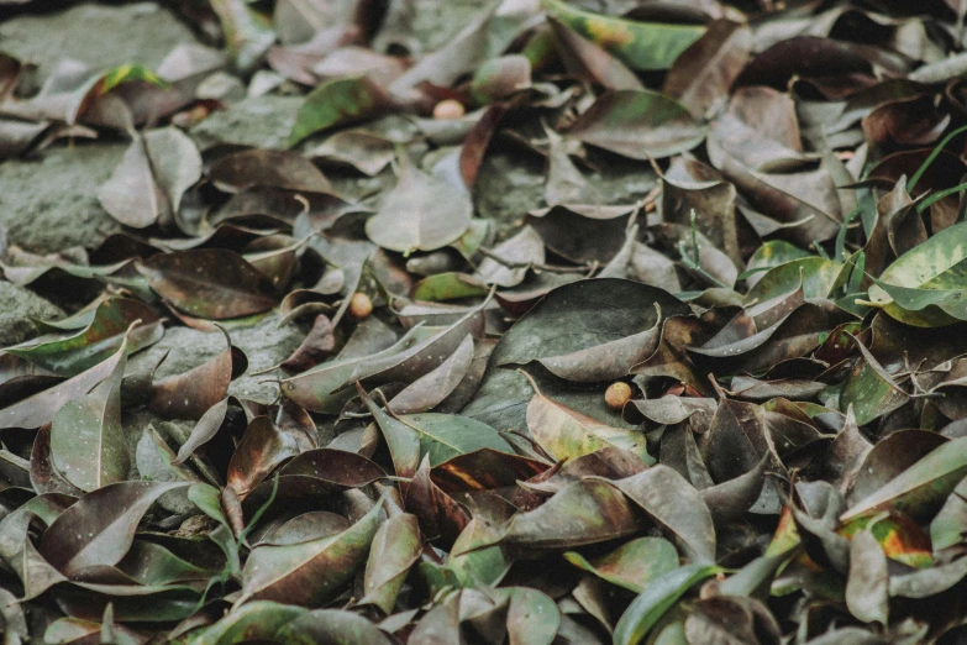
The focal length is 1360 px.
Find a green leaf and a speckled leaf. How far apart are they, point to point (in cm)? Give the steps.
Green leaf: pixel (93, 435), depth: about 52.8 cm
Speckled leaf: pixel (871, 389), depth: about 51.0 cm
Gap across the image: about 29.8 cm
Depth gap = 52.8 - 51.0 = 1.8 cm
Straight-line distance = sqrt(gap across the image^2 + depth gap^2) = sqrt(29.8^2 + 1.8^2) = 29.9 cm
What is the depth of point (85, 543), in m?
0.492
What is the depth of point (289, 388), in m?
0.543
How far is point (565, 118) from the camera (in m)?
0.689
